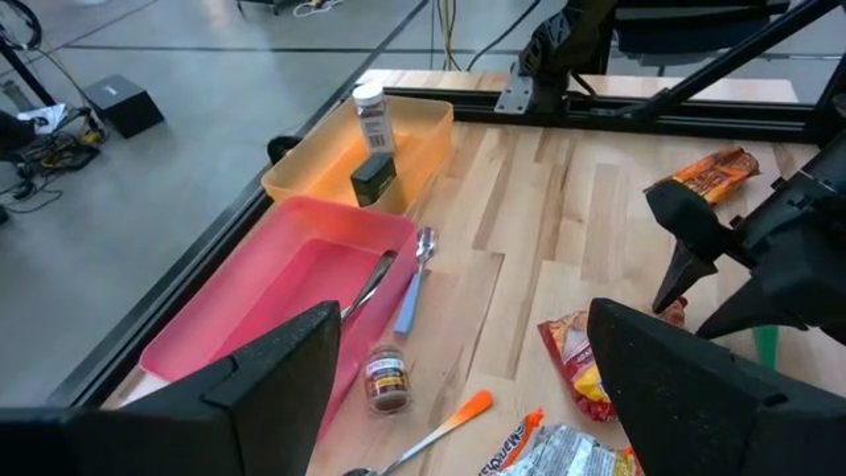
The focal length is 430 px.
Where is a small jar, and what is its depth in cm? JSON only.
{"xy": [386, 377], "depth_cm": 38.0}
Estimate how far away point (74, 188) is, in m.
2.516
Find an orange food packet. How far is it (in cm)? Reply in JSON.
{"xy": [721, 171], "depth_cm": 53.0}
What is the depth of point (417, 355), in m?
0.437
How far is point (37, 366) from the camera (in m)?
1.629
